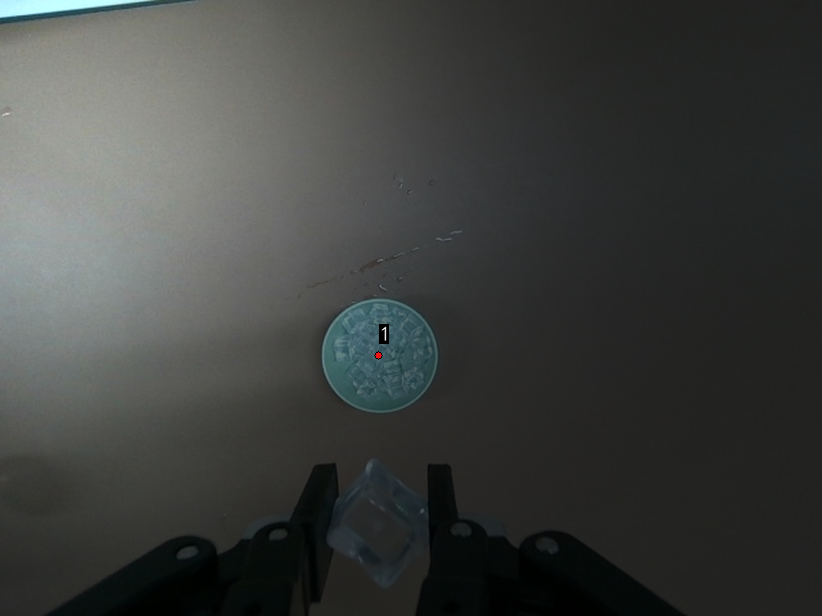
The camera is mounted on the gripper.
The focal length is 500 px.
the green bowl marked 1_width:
0.135 meters
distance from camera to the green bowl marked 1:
0.591 meters
